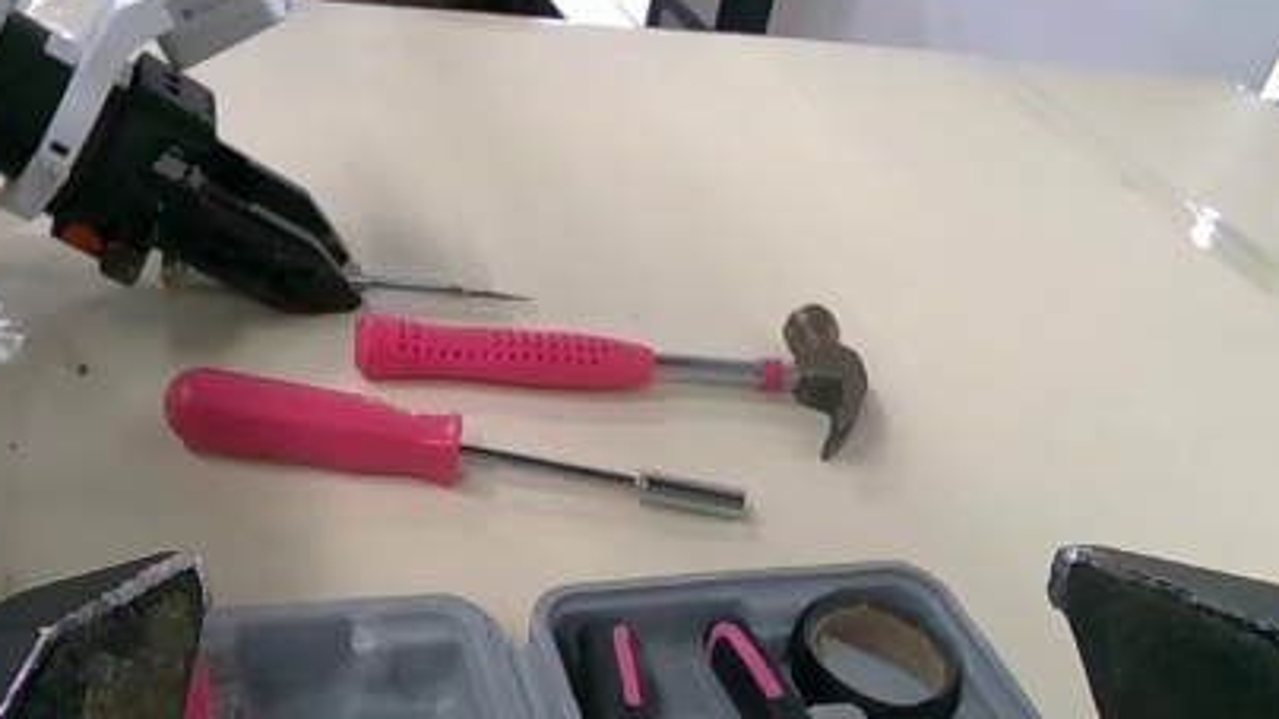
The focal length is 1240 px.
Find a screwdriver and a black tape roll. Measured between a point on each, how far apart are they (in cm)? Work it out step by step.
Screwdriver: at (220, 413), depth ≈ 36.0 cm
Black tape roll: at (846, 619), depth ≈ 32.6 cm
Offset across the image ≈ 18.3 cm
Depth offset = 36.0 − 32.6 = 3.4 cm
Straight-line distance = √(offset across the image² + depth offset²) = √(18.3² + 3.4²) = 18.6 cm
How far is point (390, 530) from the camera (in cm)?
34.8
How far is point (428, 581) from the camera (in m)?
0.33
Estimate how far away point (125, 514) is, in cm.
34.0
